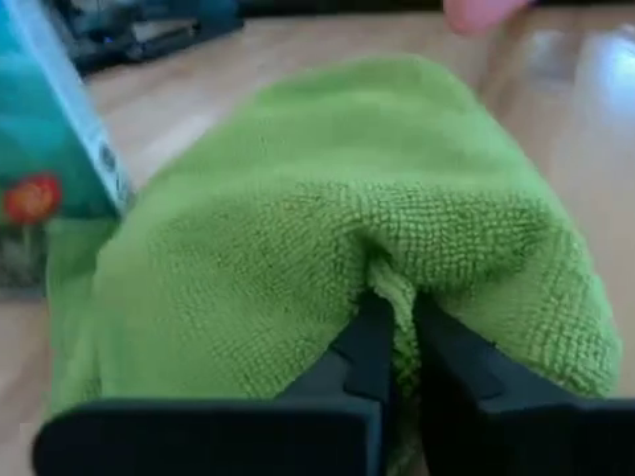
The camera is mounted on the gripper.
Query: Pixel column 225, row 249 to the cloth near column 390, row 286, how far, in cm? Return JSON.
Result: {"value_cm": 4.6}
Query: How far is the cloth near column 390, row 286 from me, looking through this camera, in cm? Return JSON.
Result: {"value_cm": 9.7}
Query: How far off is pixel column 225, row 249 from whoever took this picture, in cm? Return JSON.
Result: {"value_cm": 11.7}
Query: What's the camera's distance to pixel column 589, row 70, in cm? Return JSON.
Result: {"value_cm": 26.5}
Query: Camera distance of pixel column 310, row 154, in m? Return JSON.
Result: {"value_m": 0.146}
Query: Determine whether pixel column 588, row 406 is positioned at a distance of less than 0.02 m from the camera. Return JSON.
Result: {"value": false}
